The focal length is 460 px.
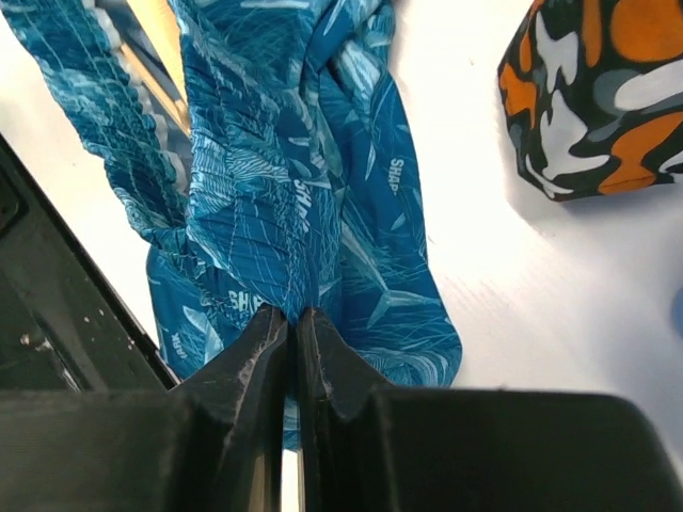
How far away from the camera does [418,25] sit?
321mm

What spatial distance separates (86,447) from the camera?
1.17 inches

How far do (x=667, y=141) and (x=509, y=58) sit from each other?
0.355 ft

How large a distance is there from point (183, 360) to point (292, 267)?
182 mm

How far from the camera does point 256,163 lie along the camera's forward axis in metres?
0.152

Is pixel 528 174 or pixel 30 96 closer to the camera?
pixel 528 174

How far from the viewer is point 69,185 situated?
36.4cm

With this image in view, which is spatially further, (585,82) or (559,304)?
(559,304)

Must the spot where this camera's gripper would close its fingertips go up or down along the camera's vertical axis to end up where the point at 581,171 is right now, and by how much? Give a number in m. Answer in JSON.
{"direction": "up", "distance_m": 0.057}

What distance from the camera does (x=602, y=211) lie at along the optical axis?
0.970ft

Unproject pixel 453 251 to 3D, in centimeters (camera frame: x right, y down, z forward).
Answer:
(7.2, -0.3, 31.0)

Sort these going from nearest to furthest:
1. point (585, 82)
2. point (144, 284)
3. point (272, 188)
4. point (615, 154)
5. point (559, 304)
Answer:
point (272, 188) → point (585, 82) → point (615, 154) → point (559, 304) → point (144, 284)

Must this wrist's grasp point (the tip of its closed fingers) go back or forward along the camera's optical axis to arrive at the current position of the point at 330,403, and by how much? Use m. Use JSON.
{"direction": "back", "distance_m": 0.081}

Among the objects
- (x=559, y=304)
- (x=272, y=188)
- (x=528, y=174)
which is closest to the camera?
(x=272, y=188)

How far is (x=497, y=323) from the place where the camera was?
0.303 metres

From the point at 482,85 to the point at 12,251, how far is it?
391 millimetres

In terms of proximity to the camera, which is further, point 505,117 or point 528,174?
point 505,117

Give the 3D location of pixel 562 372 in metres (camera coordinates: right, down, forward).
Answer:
(0.135, 0.072, 0.295)

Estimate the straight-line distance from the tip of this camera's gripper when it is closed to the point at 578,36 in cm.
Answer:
15.1

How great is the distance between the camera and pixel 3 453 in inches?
1.14

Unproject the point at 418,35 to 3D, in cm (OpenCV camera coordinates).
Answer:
(5.3, -15.2, 32.1)

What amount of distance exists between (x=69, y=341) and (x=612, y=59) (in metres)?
0.386

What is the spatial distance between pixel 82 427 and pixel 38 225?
1.346 ft

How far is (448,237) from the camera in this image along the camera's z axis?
0.311 meters

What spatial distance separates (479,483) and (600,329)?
11.87 inches

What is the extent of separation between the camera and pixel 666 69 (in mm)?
156

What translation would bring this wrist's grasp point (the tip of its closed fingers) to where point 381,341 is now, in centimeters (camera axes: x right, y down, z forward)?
(3.9, 3.3, 12.7)
